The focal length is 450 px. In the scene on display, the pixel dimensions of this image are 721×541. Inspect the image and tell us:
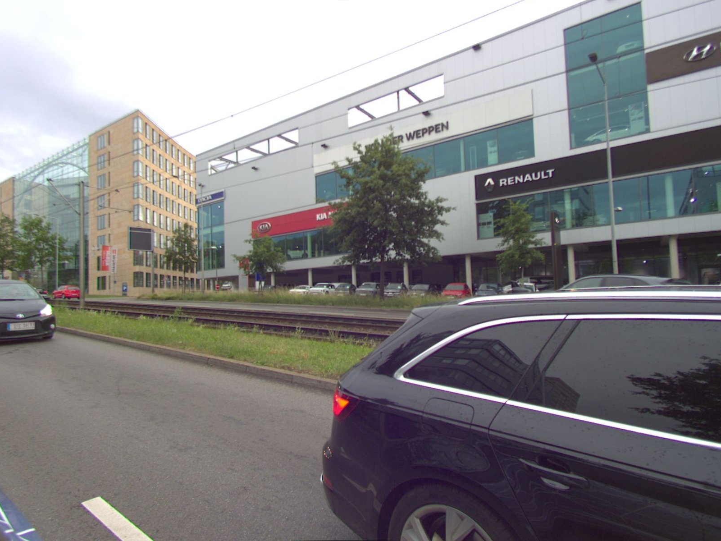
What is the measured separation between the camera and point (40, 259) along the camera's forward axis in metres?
65.2

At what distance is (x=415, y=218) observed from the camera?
28.4 metres

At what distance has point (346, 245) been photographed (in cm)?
2877

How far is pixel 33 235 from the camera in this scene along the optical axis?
65.4 meters

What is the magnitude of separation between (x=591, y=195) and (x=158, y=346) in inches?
1218

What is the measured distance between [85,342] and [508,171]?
31706 mm

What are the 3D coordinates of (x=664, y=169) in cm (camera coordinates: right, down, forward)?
(1930, -625, 2924)

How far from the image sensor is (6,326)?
10233 millimetres

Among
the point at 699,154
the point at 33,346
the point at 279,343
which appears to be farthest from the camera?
the point at 699,154

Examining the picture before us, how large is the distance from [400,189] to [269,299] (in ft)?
48.7

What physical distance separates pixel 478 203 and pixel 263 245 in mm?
17979

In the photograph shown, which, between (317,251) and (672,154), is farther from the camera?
(317,251)

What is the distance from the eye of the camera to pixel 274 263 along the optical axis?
3685 cm

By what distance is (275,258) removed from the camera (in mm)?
37669

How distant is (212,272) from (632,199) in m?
47.1

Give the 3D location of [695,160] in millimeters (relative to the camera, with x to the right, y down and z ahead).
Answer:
(20455, -6555, 28222)

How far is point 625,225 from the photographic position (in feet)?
99.8

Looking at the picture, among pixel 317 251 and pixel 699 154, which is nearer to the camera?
pixel 699 154

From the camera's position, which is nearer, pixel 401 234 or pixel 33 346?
pixel 33 346

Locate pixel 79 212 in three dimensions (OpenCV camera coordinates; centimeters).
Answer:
(-1650, -334, 2580)

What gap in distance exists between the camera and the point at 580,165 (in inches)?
1261

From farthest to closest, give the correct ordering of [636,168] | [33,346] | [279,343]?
[636,168] → [33,346] → [279,343]

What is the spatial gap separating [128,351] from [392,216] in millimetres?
20695
